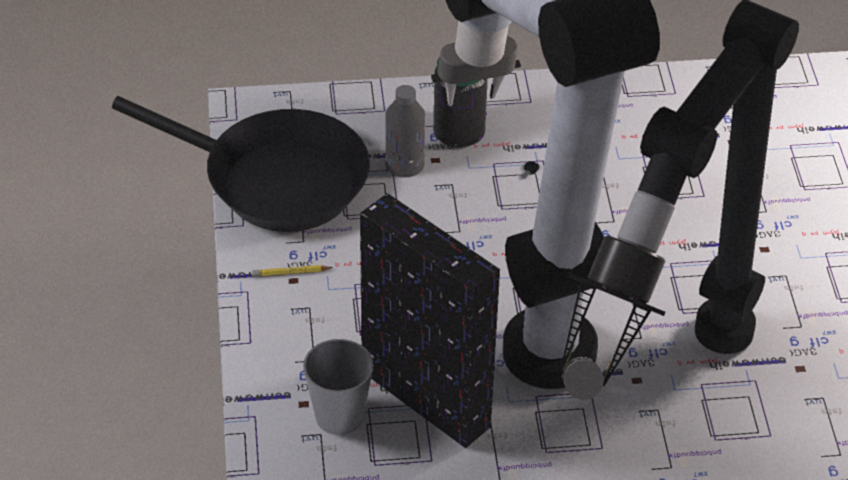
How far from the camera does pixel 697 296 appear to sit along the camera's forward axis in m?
2.971

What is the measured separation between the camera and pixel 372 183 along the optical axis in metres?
3.120

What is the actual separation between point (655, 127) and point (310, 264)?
0.731 m

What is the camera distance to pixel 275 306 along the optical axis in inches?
115.98

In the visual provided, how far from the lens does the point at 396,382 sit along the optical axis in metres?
2.810

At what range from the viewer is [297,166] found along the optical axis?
3137 mm

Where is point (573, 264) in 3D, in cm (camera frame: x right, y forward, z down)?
(19.3, 270.4, 3.2)

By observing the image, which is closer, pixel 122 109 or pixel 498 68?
pixel 498 68

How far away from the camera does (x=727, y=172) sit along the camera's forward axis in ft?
8.732

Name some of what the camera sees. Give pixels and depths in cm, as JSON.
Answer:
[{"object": "cup", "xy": [338, 384], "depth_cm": 281.2}, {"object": "box", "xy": [428, 318], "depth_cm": 266.1}]

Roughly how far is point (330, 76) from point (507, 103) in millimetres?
1315

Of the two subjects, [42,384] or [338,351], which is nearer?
[338,351]

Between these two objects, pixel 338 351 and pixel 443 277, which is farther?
pixel 338 351

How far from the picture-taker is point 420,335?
106.23 inches

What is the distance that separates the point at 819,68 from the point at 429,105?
2.048 feet

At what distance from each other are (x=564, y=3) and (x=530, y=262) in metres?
0.435

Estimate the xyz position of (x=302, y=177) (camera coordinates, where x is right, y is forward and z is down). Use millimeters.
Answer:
(-181, 3121, -93)

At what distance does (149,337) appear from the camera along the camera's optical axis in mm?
3987
